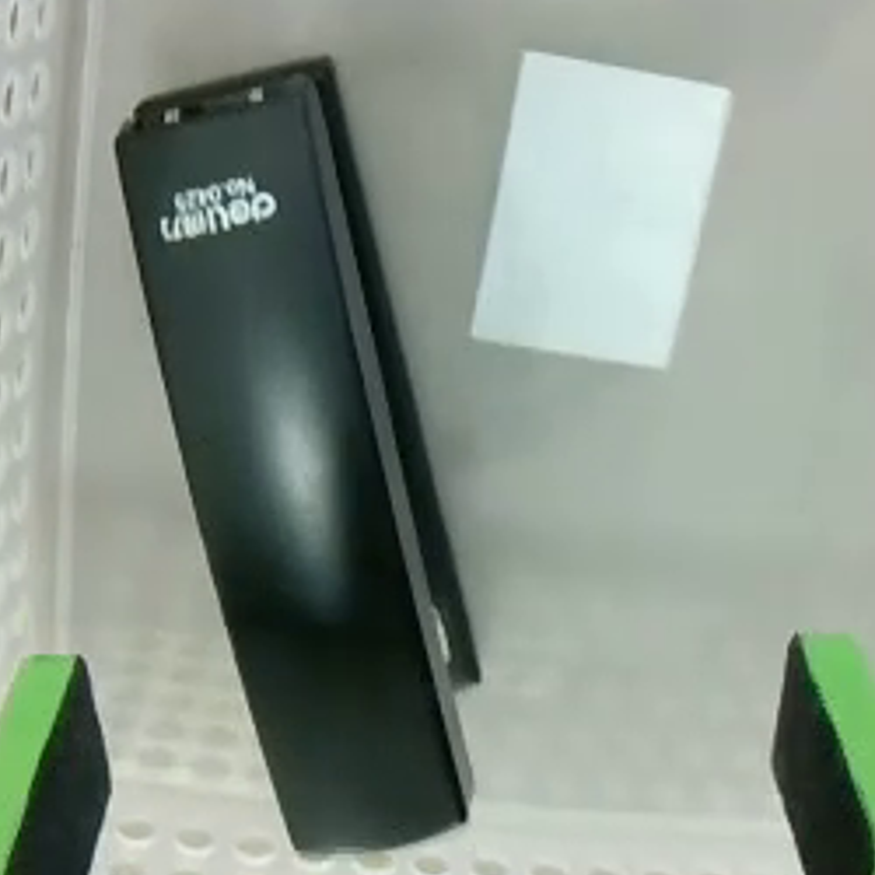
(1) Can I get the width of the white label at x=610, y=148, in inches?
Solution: 1.4
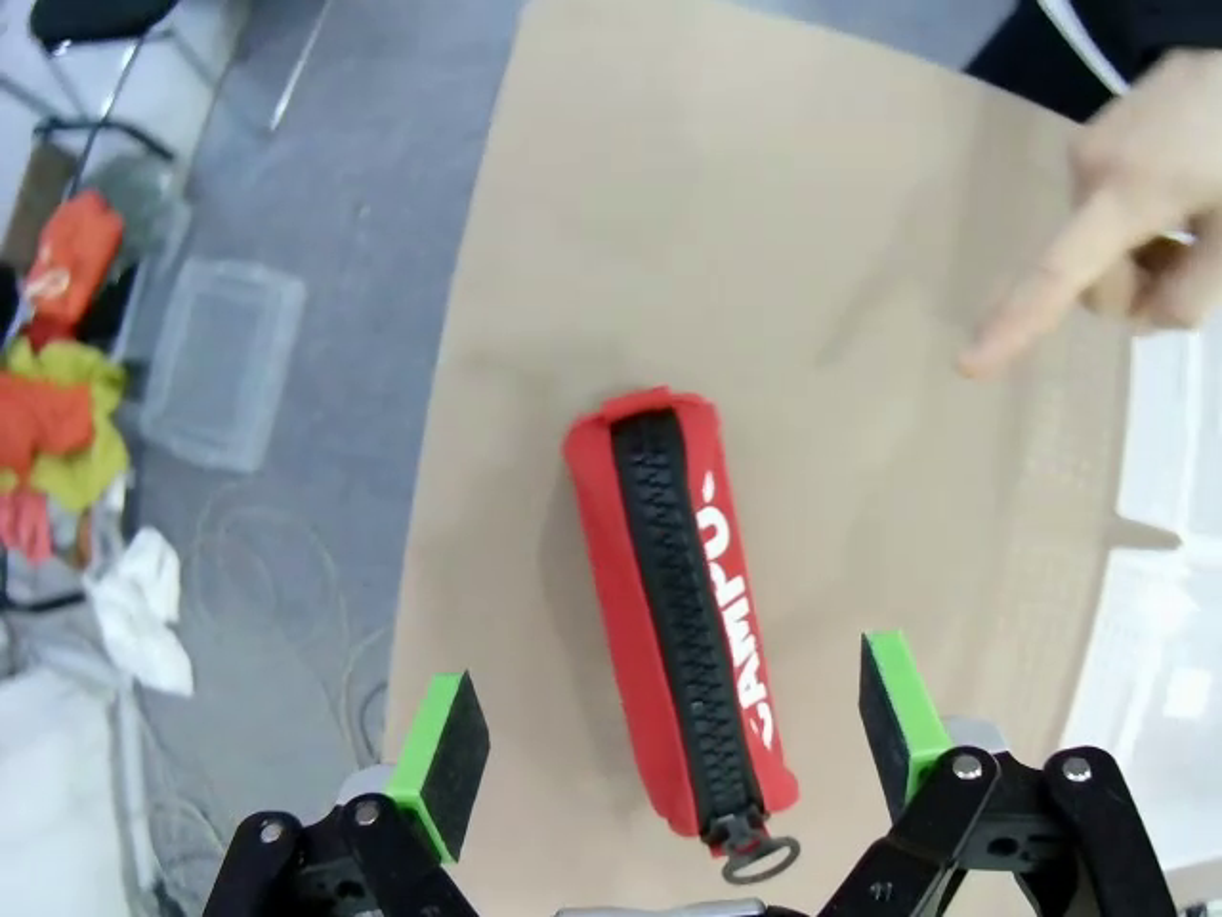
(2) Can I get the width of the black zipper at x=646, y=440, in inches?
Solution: 1.0
